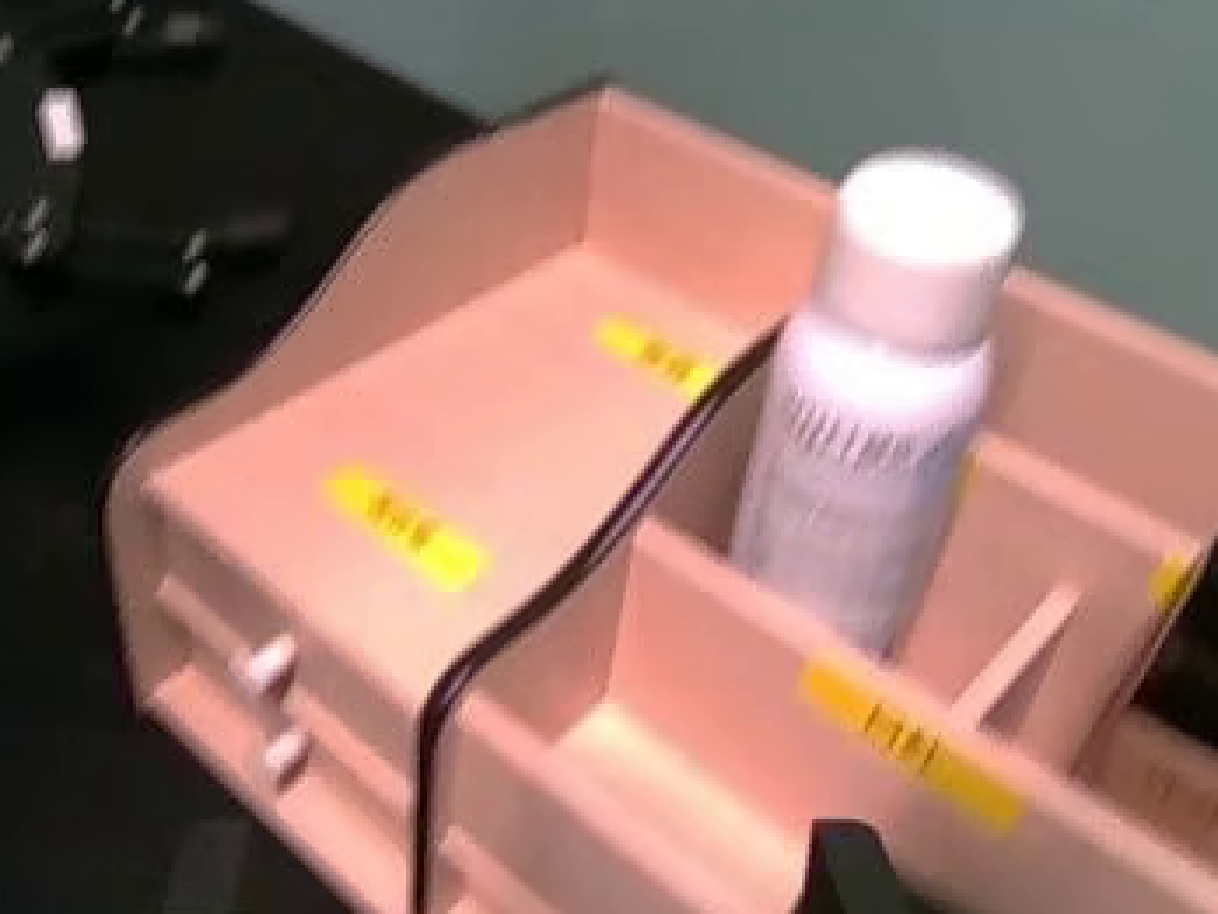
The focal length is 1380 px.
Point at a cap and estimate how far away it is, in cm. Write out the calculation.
Pixel: (922, 239)
Opposite edges: (836, 221), (1002, 276)
Span in the image = √((1002 − 836)² + (276 − 221)²) = 175 px
True span ≈ 3.2 cm
Distance from the camera = focal length × true span / span in the image = 1380 × 3.2 / 175 = 25.2 cm
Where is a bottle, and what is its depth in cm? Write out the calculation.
Pixel: (876, 390)
Opposite edges: (809, 609), (947, 157)
Span in the image = √((947 − 809)² + (609 − 157)²) = 473 px
True span ≈ 10.1 cm
Distance from the camera = focal length × true span / span in the image = 1380 × 10.1 / 473 = 29.5 cm
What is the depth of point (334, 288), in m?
0.371
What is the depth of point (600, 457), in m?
0.367
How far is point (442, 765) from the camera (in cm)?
29.9
